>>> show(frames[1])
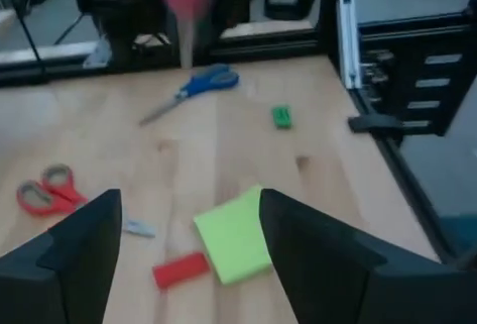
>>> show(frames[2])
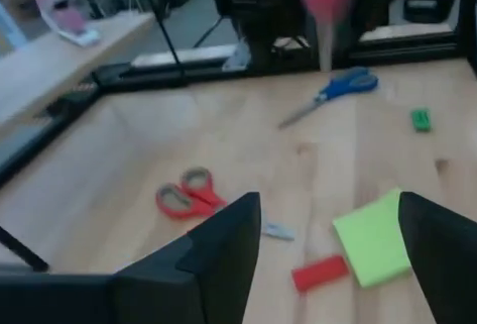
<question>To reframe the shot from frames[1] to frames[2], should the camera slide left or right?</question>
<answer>Left.</answer>
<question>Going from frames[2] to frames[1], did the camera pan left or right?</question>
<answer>Right.</answer>
